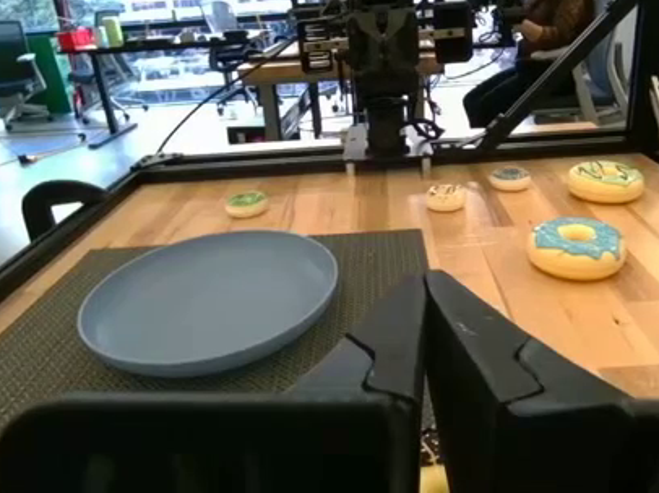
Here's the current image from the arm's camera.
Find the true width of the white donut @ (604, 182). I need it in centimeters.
about 8.0 cm
